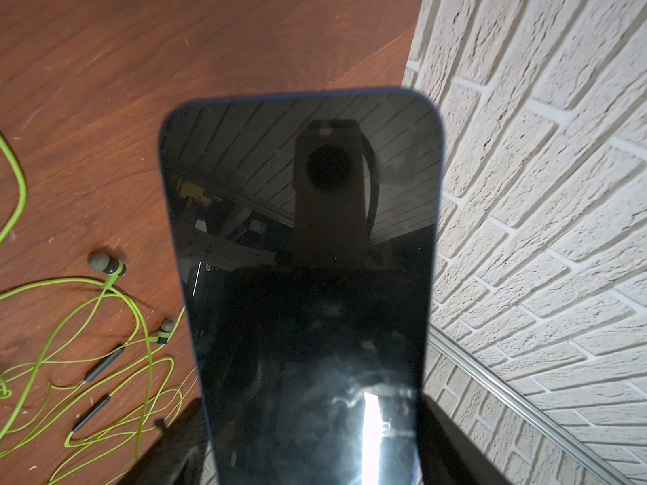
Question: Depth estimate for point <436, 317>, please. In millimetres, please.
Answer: Roughly 765mm from the viewpoint.

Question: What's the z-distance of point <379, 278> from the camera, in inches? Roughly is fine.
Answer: Approximately 3in.

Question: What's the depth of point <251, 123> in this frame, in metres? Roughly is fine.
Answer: 0.06m, roughly.

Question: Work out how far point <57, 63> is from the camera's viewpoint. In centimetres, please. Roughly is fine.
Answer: I'd say 13cm.

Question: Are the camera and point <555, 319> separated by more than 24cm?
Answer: yes

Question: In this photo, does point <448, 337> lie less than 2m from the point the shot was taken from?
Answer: yes

